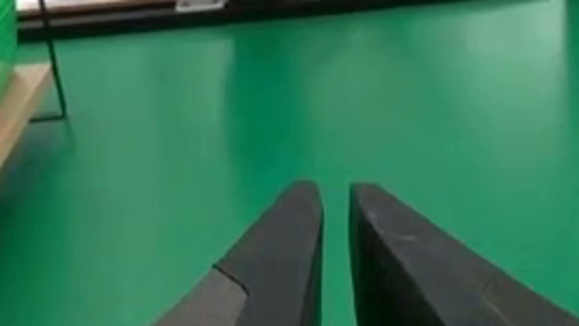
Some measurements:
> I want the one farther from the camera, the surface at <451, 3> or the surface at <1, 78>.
The surface at <451, 3> is deeper.
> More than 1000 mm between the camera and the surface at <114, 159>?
no
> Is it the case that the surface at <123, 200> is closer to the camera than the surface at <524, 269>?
no
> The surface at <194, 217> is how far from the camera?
423 mm, roughly.
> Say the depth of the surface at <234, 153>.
I'd say 489 mm.
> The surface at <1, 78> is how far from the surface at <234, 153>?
Around 171 mm.
